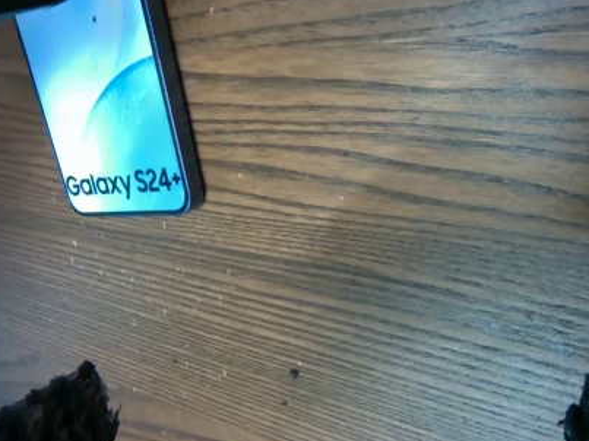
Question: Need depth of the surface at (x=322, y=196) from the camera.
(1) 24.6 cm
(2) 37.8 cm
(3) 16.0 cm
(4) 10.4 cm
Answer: 3

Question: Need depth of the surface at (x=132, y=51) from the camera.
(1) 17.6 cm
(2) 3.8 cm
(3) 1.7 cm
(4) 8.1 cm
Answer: 1

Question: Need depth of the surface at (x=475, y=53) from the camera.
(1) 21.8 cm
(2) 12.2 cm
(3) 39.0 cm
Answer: 2

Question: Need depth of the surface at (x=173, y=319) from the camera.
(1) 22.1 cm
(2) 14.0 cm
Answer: 1

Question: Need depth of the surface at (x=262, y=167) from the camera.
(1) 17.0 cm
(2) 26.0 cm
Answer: 1

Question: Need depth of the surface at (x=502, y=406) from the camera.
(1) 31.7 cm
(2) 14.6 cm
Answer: 2

